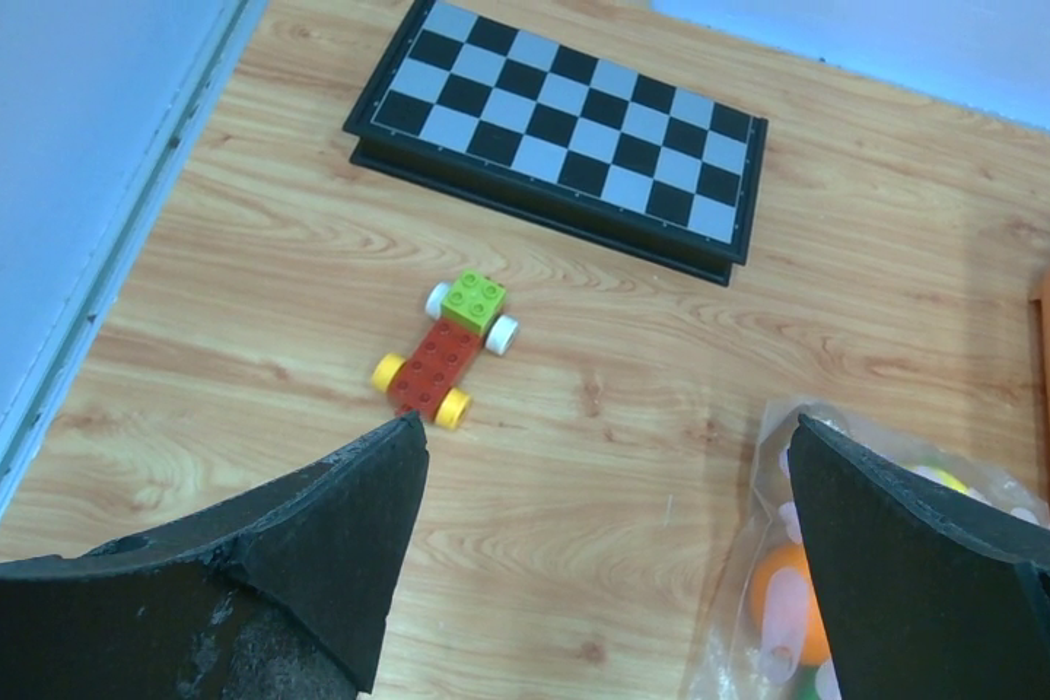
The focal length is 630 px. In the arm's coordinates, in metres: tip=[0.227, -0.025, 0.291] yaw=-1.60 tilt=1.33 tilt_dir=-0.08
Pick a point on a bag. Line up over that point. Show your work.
Bag: at (750, 614)
Spot straight below the gripper: (516, 565)
Offset right in the picture ≈ 0.147 m
Offset up in the picture ≈ -0.029 m
Picture right, in the arm's axes = (cos(yaw), sin(yaw)) = (cos(-1.60), sin(-1.60)) = (-0.029, -1.000)
Picture up, in the arm's axes = (-sin(yaw), cos(yaw)) = (1.000, -0.029)
Move = offset right × picture right + offset up × picture up = 0.147 × (-0.029, -1.000) + (-0.029) × (1.000, -0.029) = (-0.033, -0.146) m
Target = tip + move = (0.227, -0.025) + (-0.033, -0.146) = (0.194, -0.171) m
Distance to move = √((-0.033)² + (-0.146)²) = 0.150 m
Lined up before the move (within 0.02 m)? 0.150 ≥ 0.02, so no
